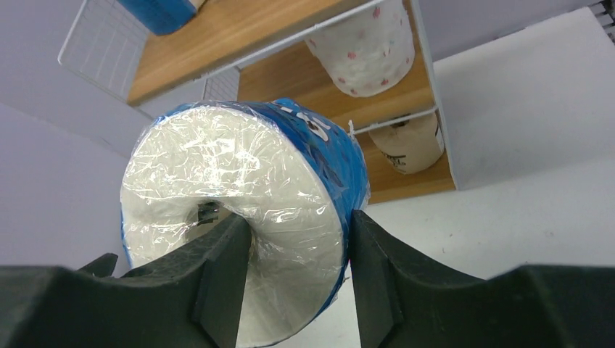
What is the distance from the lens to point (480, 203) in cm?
51.3

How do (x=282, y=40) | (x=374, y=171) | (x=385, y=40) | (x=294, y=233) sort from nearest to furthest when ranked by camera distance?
(x=294, y=233) < (x=282, y=40) < (x=385, y=40) < (x=374, y=171)

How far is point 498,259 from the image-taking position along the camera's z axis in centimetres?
47.1

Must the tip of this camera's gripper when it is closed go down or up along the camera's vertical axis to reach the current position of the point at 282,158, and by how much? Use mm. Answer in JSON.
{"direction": "up", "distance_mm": 24}

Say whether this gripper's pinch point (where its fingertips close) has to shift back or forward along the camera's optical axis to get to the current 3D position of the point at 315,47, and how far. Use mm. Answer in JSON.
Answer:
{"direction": "forward", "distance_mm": 191}

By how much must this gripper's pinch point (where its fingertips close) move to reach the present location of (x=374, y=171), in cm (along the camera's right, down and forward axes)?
(13.8, -2.2, 46.5)

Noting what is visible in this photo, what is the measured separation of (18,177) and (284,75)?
67.7 cm

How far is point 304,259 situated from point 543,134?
55.5cm

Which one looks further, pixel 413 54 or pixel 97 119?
pixel 97 119

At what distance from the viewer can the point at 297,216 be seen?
12.1cm

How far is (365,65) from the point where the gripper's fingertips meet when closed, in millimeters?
244

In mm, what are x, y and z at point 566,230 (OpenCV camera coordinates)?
(373, 82, 445)

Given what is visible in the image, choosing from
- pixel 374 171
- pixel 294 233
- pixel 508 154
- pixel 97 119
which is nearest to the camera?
pixel 294 233

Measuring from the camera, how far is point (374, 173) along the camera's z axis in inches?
24.12

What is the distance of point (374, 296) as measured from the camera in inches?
3.44

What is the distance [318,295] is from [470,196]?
484 millimetres

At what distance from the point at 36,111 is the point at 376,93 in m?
0.826

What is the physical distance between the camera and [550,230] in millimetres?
454

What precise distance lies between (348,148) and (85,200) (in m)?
0.897

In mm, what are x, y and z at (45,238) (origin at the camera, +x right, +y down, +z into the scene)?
(-603, 152, 721)

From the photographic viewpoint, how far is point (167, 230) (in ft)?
0.461

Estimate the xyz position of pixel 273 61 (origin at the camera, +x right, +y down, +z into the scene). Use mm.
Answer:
(-51, -180, 509)

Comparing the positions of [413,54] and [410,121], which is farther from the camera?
[410,121]

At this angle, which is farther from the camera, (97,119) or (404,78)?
(97,119)

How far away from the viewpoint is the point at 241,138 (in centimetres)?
12.4

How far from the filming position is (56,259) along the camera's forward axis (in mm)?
732

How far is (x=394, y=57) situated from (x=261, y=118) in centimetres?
27.5
